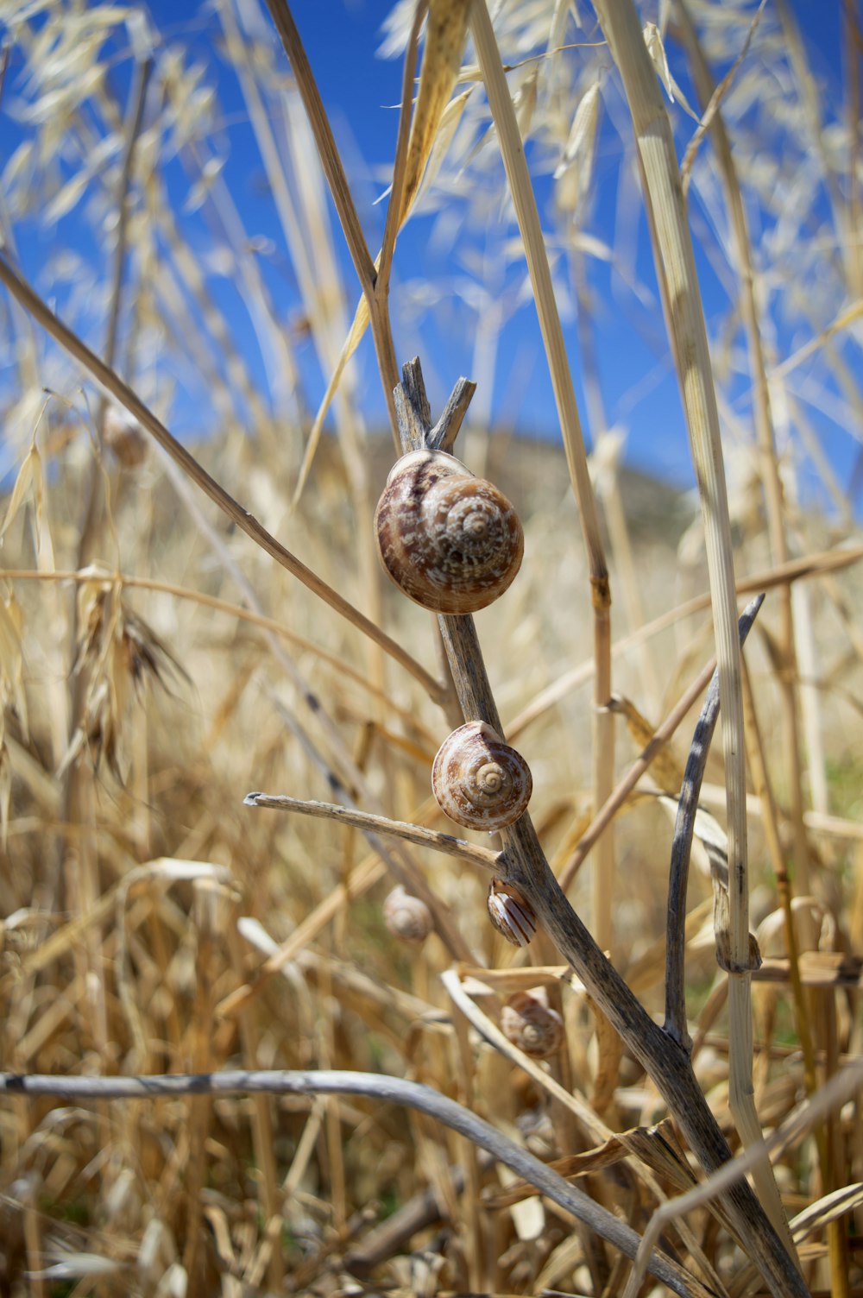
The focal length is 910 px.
**Is the twig located at (x=683, y=844) less than 2 inches away from where the picture was taken?
1: No
2: Yes**
1

**How far does the large snail shell located at (x=447, y=533) lie from the point of view of this shot?
1: 3.4 inches
2: 1.3 inches
3: 2.1 inches**
1

**From the camera, how far is the surface at (x=444, y=480)?
1: 27.4 inches
2: 13.8 inches
3: 6.9 inches
4: 3.5 inches**
4

**Report the depth value at the surface at (x=658, y=1056).
1: 8.2 inches
2: 5.6 inches
3: 3.9 inches**
3

**What's the range from the camera to the surface at (x=646, y=103)?
1: 0.8 inches
2: 1.3 inches
3: 3.4 inches
4: 2.1 inches**
3

**what is distance between the large snail shell located at (x=447, y=533) and the twig located at (x=683, y=844)
1: 1.7 inches
2: 1.1 inches**
1

**i need the depth for the surface at (x=477, y=757)
1: 6.0 inches
2: 3.5 inches**
2

**how far is it the surface at (x=444, y=480) to the surface at (x=646, y=103)
1: 16.9 inches
2: 7.7 inches
3: 1.6 inches
4: 3.5 inches**
3

